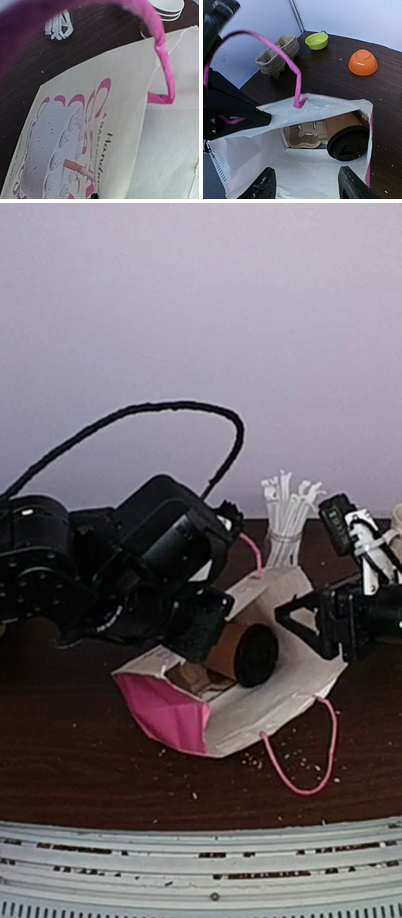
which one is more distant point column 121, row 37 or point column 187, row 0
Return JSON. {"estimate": "point column 187, row 0"}
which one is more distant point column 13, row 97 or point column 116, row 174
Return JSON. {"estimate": "point column 13, row 97"}
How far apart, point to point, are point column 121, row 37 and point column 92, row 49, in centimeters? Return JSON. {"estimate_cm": 8}
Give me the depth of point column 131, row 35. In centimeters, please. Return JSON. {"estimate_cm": 46}
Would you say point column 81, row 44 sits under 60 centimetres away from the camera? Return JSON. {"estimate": true}
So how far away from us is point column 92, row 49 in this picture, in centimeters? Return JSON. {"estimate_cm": 45}
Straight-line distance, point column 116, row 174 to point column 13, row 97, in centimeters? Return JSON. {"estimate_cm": 37}
